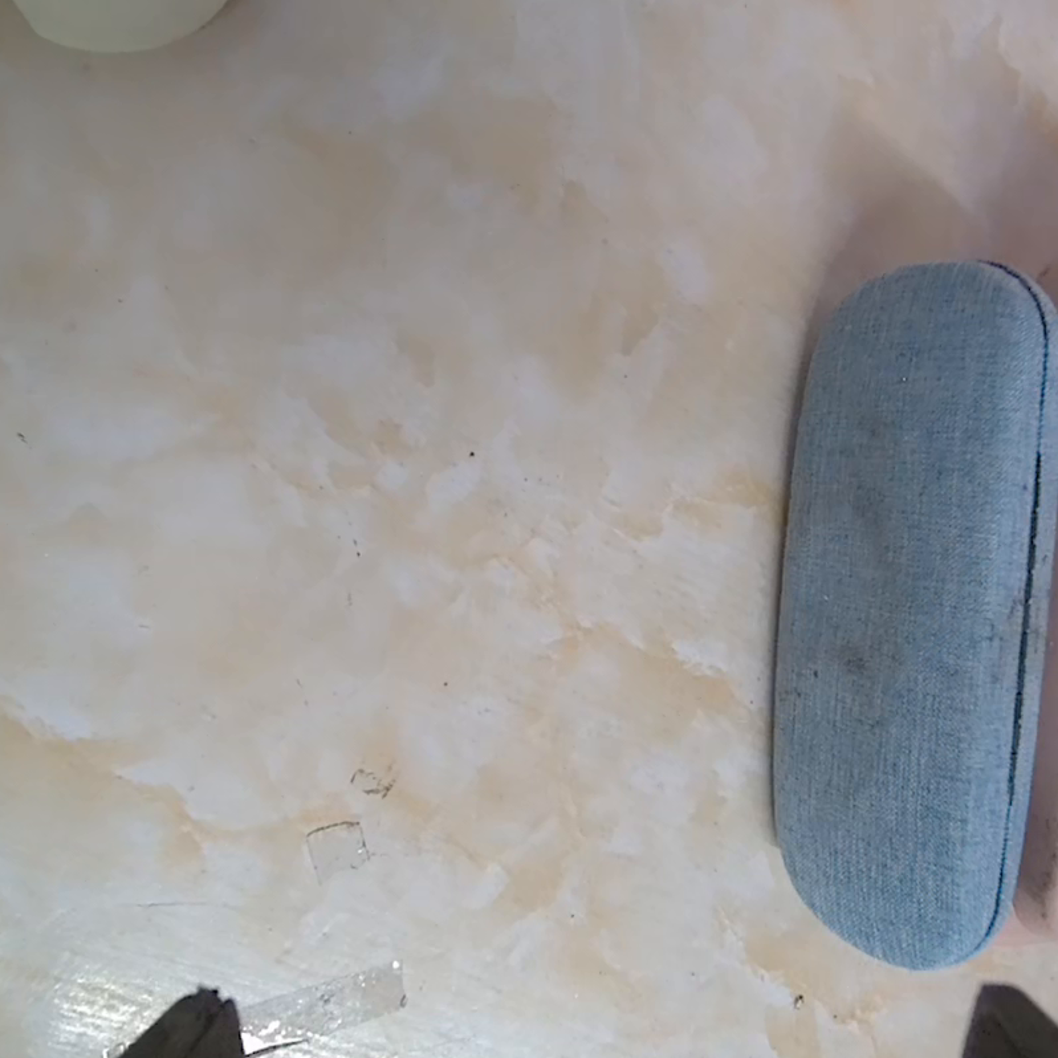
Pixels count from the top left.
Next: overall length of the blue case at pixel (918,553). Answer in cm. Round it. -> 15 centimetres
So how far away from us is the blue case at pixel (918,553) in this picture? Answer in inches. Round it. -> 8 inches
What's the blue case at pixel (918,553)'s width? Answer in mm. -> 60 millimetres
